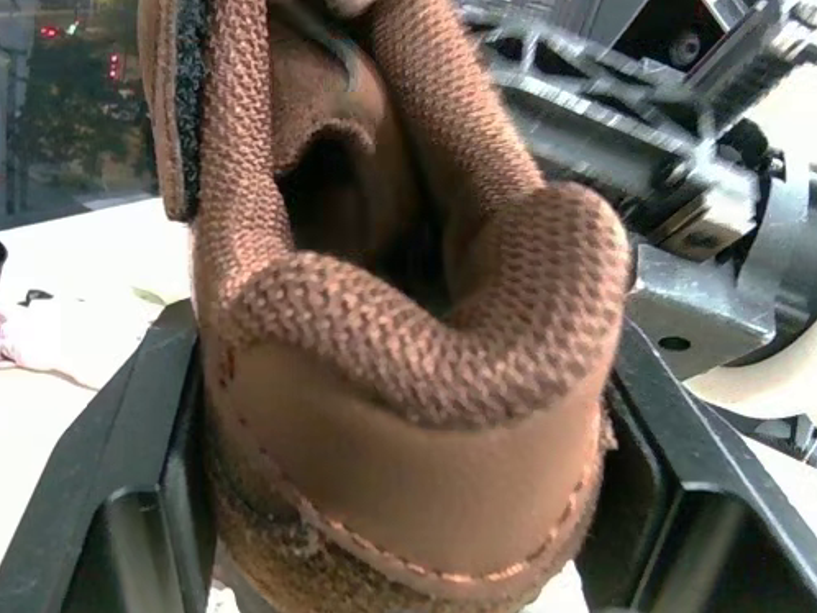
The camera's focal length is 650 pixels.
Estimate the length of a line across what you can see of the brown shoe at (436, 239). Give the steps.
Real size ≈ 3.9 cm
Endpoints: (194, 279), (610, 211)
Size in the image = sqrt((610 - 194)^2 + (279 - 211)^2) = 422 px
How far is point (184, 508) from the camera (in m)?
0.065
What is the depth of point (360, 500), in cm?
5.8
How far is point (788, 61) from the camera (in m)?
0.104
